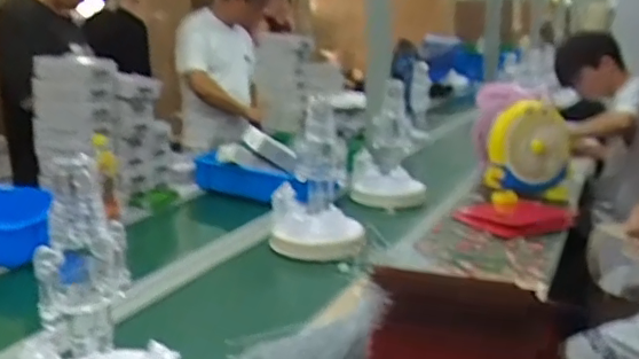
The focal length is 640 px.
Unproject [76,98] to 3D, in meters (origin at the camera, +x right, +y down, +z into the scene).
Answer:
(-0.633, -0.211, 1.675)

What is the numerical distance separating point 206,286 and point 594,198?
151.1 centimetres

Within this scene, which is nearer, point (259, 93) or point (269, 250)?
point (269, 250)

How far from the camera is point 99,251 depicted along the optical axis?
2.513ft

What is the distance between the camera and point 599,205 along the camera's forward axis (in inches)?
90.56

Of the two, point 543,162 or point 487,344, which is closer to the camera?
point 487,344

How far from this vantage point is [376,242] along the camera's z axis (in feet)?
4.399

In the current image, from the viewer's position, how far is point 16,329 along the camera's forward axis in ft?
4.429

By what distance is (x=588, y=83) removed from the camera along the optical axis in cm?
231.9

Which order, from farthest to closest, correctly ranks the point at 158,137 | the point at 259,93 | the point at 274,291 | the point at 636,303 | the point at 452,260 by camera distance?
1. the point at 259,93
2. the point at 158,137
3. the point at 636,303
4. the point at 274,291
5. the point at 452,260

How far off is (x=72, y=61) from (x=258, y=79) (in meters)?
0.963

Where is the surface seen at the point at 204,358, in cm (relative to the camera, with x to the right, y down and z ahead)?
(-26.5, 41.2, 148.2)

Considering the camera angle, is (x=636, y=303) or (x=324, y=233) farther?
(x=636, y=303)

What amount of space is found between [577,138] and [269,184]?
3.312 feet

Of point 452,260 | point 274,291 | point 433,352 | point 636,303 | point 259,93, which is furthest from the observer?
point 259,93

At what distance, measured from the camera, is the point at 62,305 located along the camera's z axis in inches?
29.81

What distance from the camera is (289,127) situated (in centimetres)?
292.5

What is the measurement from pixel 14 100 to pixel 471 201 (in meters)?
1.316

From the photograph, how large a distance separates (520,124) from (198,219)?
950 millimetres

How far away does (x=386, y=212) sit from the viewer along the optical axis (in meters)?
1.827

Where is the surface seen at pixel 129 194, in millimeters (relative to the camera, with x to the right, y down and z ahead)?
(-548, 43, 1860)

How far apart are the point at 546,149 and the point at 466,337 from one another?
1230 millimetres

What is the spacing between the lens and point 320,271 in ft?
4.950
